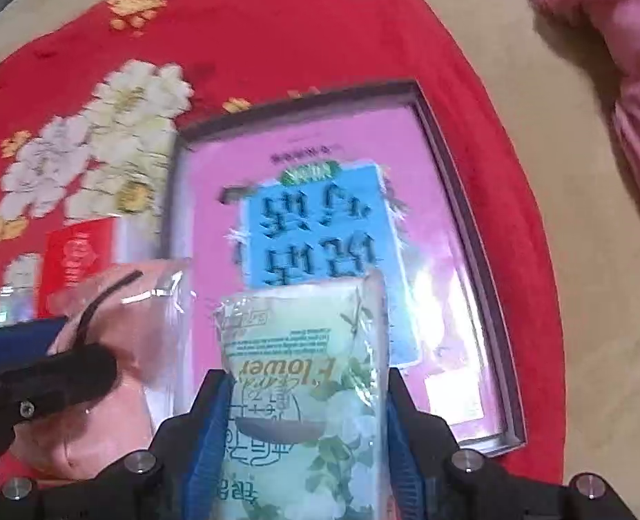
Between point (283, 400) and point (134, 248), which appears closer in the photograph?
point (283, 400)

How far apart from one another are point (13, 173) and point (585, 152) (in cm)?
65.4

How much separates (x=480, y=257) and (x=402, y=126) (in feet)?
0.48

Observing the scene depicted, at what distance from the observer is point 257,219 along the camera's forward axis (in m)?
0.34

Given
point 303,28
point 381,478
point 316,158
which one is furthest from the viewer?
point 303,28

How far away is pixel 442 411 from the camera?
9.86 inches

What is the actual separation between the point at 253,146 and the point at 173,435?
318mm

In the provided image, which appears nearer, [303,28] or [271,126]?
[271,126]

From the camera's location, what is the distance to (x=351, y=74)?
1.314ft

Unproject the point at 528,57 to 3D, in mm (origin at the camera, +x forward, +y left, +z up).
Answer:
(396, -236, 228)

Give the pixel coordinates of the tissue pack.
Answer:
(310, 410)

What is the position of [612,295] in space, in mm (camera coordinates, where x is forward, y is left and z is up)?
(267, -224, -25)

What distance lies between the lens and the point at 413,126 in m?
0.35

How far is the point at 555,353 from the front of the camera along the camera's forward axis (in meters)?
0.25

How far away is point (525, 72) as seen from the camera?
15.16 inches

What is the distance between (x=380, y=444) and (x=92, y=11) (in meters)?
0.73

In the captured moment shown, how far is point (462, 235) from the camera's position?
0.30m

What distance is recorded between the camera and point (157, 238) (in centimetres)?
34.6
